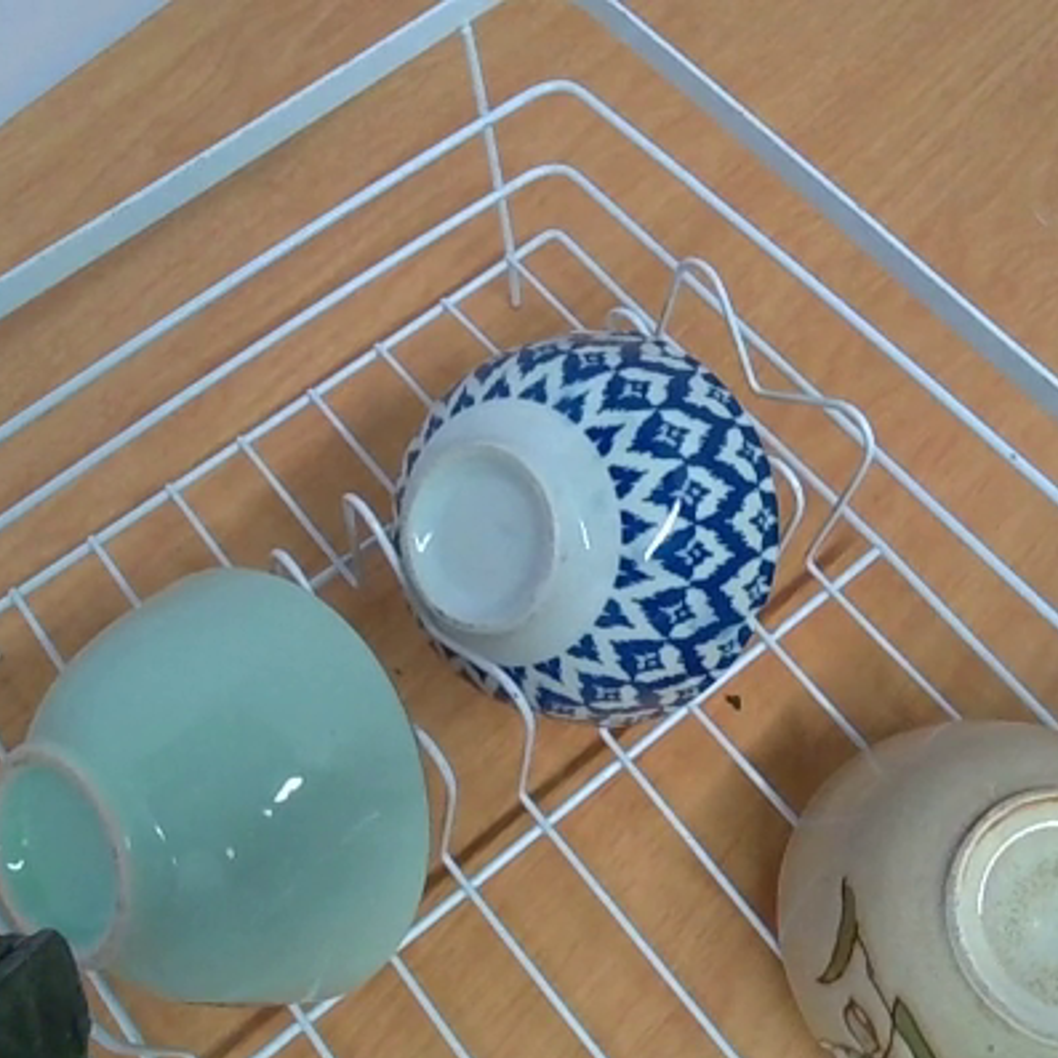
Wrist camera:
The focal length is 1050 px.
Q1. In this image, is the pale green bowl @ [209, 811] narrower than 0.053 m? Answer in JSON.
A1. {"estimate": false}

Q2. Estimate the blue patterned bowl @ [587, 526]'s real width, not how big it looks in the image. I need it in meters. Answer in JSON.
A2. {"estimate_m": 0.100}

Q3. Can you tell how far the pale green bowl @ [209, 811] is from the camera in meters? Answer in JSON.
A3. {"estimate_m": 0.231}

